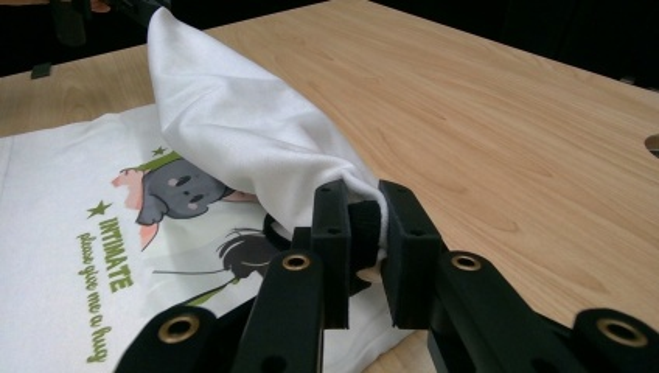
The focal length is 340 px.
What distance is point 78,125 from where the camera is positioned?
0.33 m

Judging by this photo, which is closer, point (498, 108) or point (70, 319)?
point (70, 319)

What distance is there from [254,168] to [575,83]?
1.192 feet

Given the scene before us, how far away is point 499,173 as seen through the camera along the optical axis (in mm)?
247

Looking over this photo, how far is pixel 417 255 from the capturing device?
75 mm

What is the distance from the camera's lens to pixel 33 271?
20.3 centimetres

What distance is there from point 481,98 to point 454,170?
11.9 cm

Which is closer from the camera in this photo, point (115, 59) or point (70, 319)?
point (70, 319)

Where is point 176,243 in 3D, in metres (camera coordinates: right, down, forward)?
(-0.096, 0.036, 0.211)

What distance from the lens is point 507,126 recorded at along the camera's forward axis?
29.1 cm

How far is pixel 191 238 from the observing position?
0.700ft

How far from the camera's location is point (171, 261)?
0.20 m

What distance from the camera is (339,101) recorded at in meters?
0.34

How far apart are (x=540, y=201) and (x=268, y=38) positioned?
0.42 metres

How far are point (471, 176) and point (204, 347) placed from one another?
23.3cm

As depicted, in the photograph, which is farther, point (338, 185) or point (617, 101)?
point (617, 101)

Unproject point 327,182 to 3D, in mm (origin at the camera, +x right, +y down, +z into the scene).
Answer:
(-1, -1, 110)

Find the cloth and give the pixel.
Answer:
[235,109]
